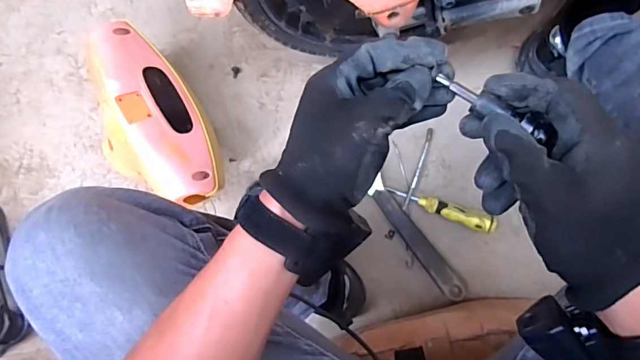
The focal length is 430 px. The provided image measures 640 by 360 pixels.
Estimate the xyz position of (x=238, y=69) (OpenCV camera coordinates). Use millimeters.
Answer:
(-147, -198, 768)

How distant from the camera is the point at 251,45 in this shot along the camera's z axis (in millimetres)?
771

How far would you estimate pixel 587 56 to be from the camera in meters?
0.562

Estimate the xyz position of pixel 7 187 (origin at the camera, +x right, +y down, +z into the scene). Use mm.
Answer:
(-591, 14, 808)

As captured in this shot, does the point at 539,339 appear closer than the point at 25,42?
Yes

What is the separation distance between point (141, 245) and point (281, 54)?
0.524 m

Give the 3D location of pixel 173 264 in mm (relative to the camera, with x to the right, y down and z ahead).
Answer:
(-112, 65, 327)

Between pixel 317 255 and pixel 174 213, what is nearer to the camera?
pixel 317 255

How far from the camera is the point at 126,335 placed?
29.9cm

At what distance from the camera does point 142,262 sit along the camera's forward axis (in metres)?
0.310

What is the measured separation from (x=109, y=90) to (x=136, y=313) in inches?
16.39

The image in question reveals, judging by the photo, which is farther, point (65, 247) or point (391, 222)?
point (391, 222)

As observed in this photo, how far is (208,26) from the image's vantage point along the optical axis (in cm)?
77.9

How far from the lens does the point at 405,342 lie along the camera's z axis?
0.555 meters

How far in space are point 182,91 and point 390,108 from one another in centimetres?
48.3

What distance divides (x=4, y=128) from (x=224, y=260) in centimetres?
77.7

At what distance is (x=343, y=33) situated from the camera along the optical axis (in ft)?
2.251

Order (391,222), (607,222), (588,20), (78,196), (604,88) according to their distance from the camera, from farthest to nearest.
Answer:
(391,222)
(588,20)
(604,88)
(78,196)
(607,222)

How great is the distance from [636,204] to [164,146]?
548 millimetres

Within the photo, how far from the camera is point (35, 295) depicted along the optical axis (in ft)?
0.965

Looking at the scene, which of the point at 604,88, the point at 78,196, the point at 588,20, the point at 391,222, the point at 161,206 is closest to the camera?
the point at 78,196

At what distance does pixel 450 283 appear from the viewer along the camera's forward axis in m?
0.678

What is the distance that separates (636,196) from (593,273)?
0.047 meters
